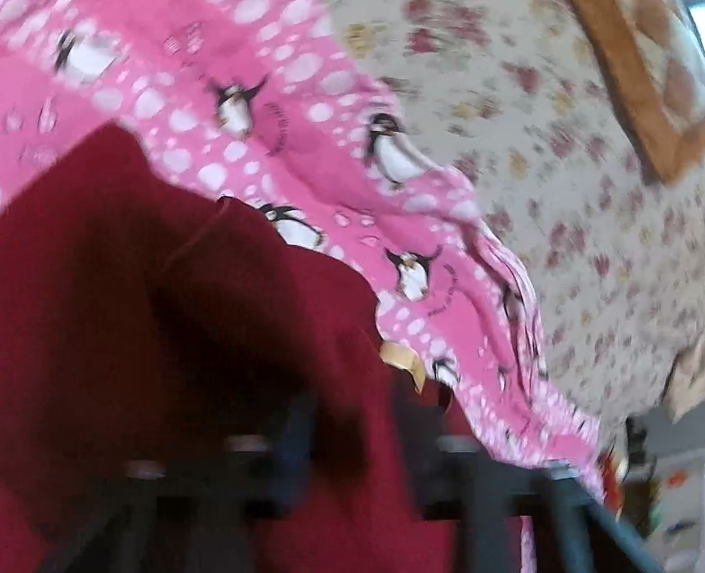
Prompt: From the camera's viewpoint, is the spot at pixel (482, 67) closer in than the spot at pixel (90, 211)?
(1) Yes
(2) No
Response: 2

Prompt: From the camera's viewpoint, is the spot at pixel (244, 126) closer in than the spot at pixel (597, 306)?
(1) No
(2) Yes
Response: 2

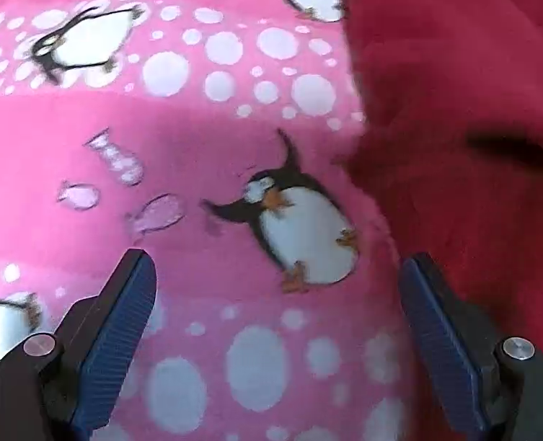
Prompt: From the camera's viewpoint, is the spot at pixel (69, 269) closer in than the spot at pixel (304, 61)?
(1) Yes
(2) No
Response: 1

Prompt: From the camera's viewpoint, is the spot at pixel (78, 39) closer in than the spot at pixel (82, 440)?
(1) No
(2) Yes
Response: 1

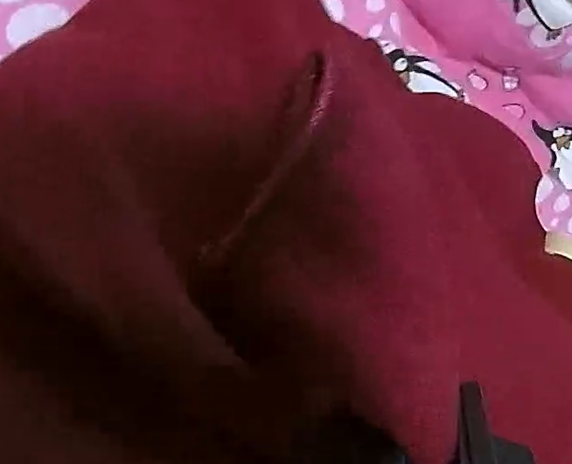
Prompt: From the camera's viewpoint, is the spot at pixel (91, 87) closer in than the spot at pixel (486, 63)?
(1) No
(2) Yes
Response: 2

Prompt: From the camera's viewpoint, is the spot at pixel (87, 429) closer in than the spot at pixel (512, 169)?
(1) Yes
(2) No
Response: 1

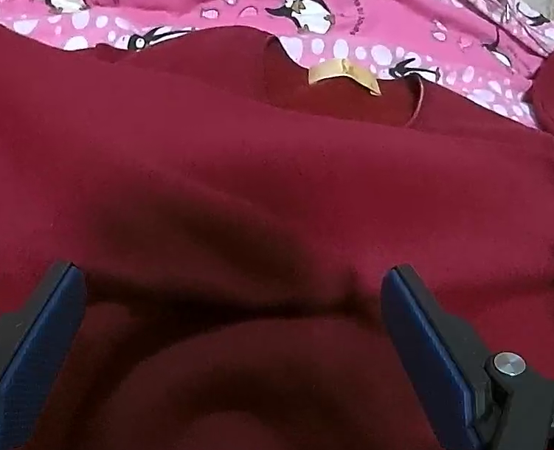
Prompt: From the camera's viewpoint, is the spot at pixel (267, 1) closer in than the spot at pixel (466, 300)?
(1) Yes
(2) No
Response: 2

Prompt: From the camera's viewpoint, is the spot at pixel (411, 237) closer in than the spot at pixel (257, 324)?
(1) No
(2) Yes
Response: 1

